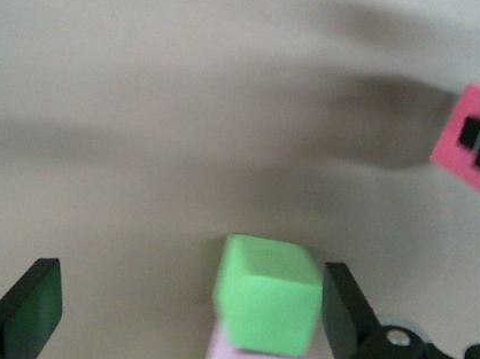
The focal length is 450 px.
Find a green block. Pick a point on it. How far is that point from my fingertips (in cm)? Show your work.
Where the fingertips would meet: pixel (192, 284), depth ≈ 16.4 cm
Green block: pixel (269, 280), depth ≈ 30.0 cm
Forward = object depth - fingertip depth = 30.0 - 16.4 = 13.6 cm
Right of the fingertips ≈ 4.3 cm
Down from the fingertips ≈ 4.9 cm
Distance = √(forward² + right² + down²) = √(13.6² + 4.3² + 4.9²) = 15.1 cm
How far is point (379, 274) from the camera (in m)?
0.378
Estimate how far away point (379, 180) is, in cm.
35.6
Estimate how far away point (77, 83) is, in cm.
30.9
